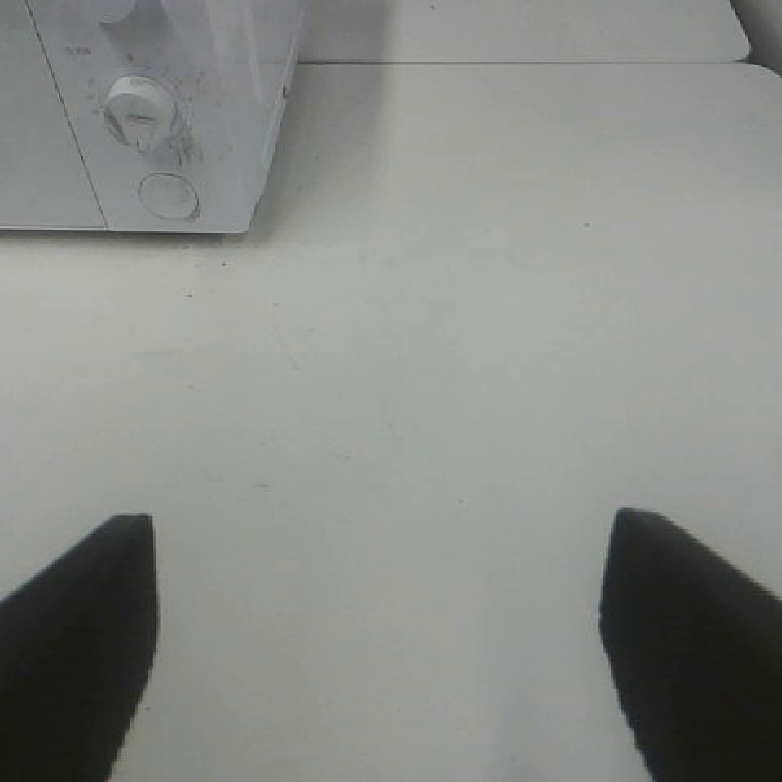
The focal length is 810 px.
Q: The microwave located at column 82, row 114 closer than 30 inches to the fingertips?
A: yes
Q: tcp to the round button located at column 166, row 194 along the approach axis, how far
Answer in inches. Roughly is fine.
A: About 16 inches, forward only.
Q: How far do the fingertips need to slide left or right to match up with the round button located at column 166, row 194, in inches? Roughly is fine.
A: 5 inches left to line up with the round button located at column 166, row 194.
